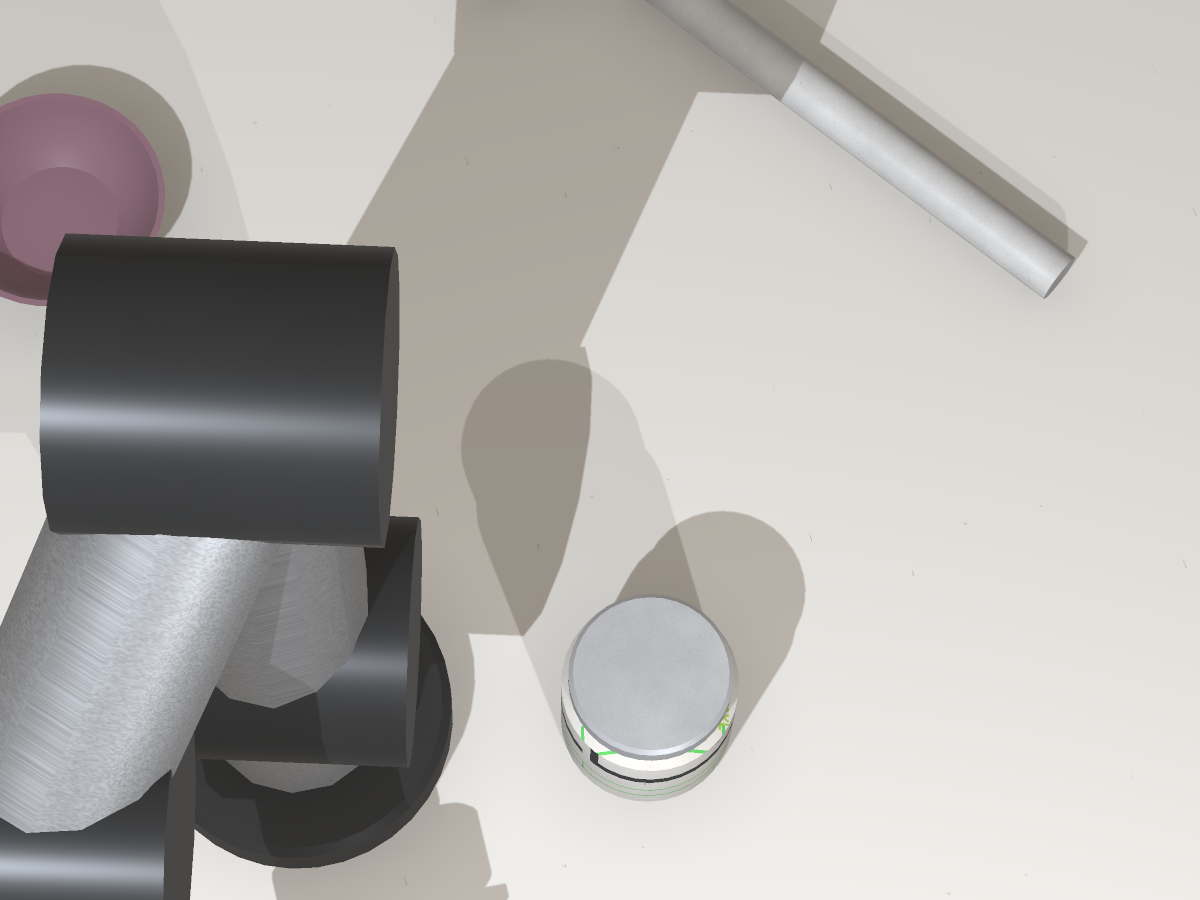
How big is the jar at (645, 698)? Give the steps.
True span ≈ 8.0 cm
Endpoints: (561, 698), (737, 698)
Span in pixels = 737 - 561 = 176 px
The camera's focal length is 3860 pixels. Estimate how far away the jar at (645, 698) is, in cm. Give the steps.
Distance = focal length · true span / span in pixels = 3860 · 8.0 / 176 = 175.5 cm
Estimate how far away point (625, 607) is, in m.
1.730
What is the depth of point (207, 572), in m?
1.382
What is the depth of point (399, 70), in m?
1.905
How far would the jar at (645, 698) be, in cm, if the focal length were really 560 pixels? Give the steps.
Distance = focal length · true span / span in pixels = 560 · 8.0 / 176 = 25.5 cm
